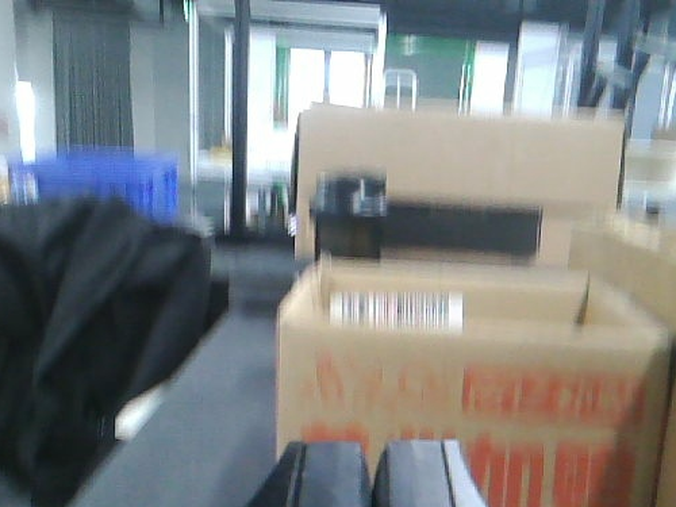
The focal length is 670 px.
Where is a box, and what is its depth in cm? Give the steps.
Position in the image: (533, 365)
Edges: (279, 402), (658, 455)
Size in the image = √((658 − 279)² + (455 − 402)²) = 383 px
True size ≈ 19.5 cm
Distance = focal length × true size / size in the image = 670 × 19.5 / 383 = 34.1 cm
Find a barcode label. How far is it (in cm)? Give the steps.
Position in the image: (368, 310)
Edges: (330, 306), (461, 312)
Size in the image = √((461 − 330)² + (312 − 306)²) = 131 px
True size ≈ 9.4 cm
Distance = focal length × true size / size in the image = 670 × 9.4 / 131 = 48.1 cm
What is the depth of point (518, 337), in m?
0.335
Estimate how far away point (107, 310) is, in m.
1.067
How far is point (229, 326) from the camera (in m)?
0.891
